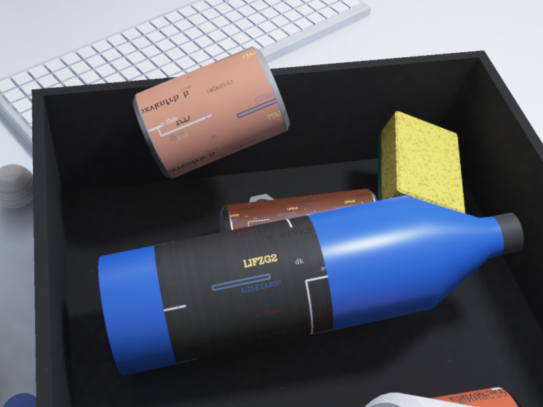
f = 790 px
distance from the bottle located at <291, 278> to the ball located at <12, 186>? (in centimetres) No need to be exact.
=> 29
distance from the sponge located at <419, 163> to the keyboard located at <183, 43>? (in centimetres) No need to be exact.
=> 33
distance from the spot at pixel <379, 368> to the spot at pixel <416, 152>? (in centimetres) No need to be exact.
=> 19
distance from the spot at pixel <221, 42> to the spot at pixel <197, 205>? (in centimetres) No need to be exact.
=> 23
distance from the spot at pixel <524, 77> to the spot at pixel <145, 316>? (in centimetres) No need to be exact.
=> 56
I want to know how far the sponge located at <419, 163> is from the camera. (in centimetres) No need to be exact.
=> 67
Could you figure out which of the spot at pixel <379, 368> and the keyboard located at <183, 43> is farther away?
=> keyboard located at <183, 43>
